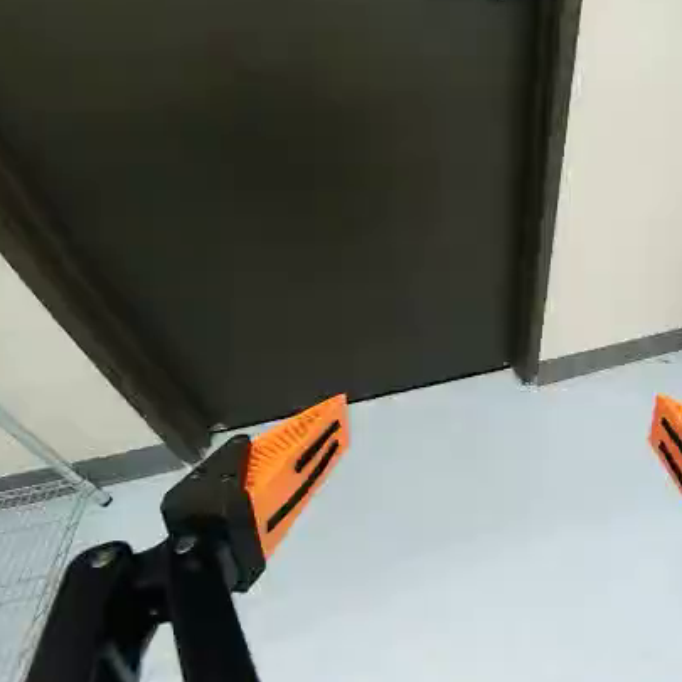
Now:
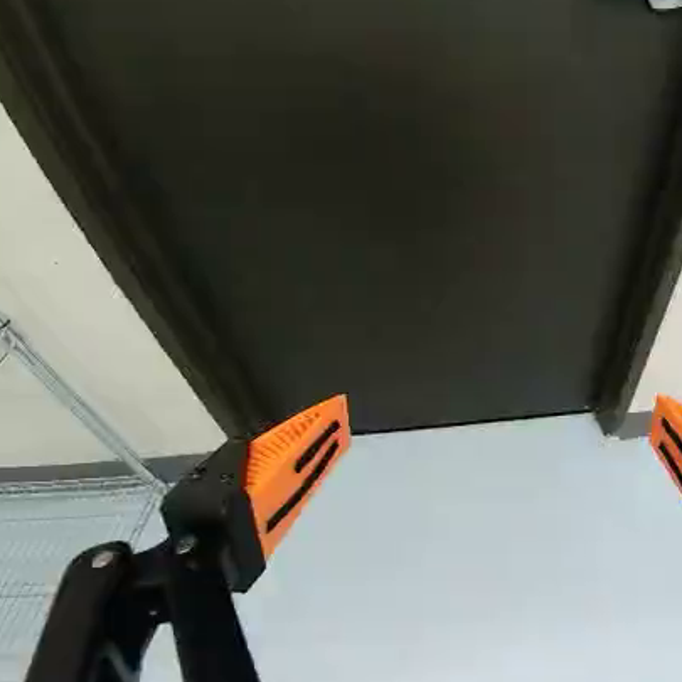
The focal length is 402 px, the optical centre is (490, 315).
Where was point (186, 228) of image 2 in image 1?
[85, 223]
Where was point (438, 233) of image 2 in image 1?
[338, 208]
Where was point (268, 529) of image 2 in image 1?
on the gripper
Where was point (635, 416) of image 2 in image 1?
[546, 364]
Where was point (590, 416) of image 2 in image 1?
[509, 371]
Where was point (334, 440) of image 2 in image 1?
on the gripper
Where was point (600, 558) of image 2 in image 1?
[521, 483]
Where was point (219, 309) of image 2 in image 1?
[130, 302]
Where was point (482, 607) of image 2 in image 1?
[419, 539]
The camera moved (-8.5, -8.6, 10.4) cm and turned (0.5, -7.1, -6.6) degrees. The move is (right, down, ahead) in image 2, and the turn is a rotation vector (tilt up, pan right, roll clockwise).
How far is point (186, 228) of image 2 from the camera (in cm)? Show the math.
Same point in image 1: (85, 223)
Lens distortion: too large to triangulate
Depth by eye ≈ 69.7 cm
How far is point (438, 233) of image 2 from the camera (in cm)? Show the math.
Same point in image 1: (338, 208)
Lens distortion: small
Without the rotation = (338, 208) rotated by (-0.5, 7.1, 6.6) degrees = (405, 202)
Shift in x = 405 − 438 = -33 px
Pixels from centre = 405 − 490 = -85 px
Depth = (focal length × move right − pixels from centre × move ahead) / shift = (402 × (-8.5) − (-85) × 10.4) / (-33) = (-3417 − (-884)) / (-33) = -2533 / (-33) = 76.8 cm
